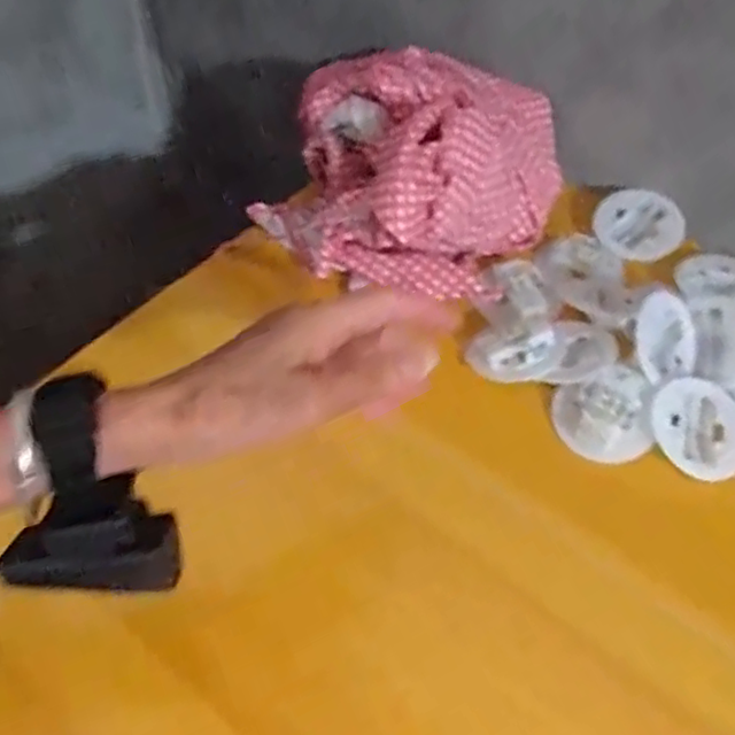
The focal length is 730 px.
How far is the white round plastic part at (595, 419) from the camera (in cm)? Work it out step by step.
Opposite edges: (550, 413), (649, 413)
Physical size ≈ 6.4 cm
Size in the image = 649 - 550 = 99 px
Distance from the camera = focal length * physical size / size in the image = 730 * 6.4 / 99 = 47.2 cm
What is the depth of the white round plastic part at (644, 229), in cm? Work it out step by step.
Opposite edges: (591, 225), (686, 225)
Physical size ≈ 7.5 cm
Size in the image = 686 - 591 = 95 px
Distance from the camera = focal length * physical size / size in the image = 730 * 7.5 / 95 = 57.6 cm
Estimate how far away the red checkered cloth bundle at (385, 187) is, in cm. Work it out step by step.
Opposite edges: (300, 95), (556, 199)
Physical size ≈ 20.9 cm
Size in the image = sqrt((556 - 300)^2 + (199 - 95)^2) = 276 px
Distance from the camera = focal length * physical size / size in the image = 730 * 20.9 / 276 = 55.3 cm
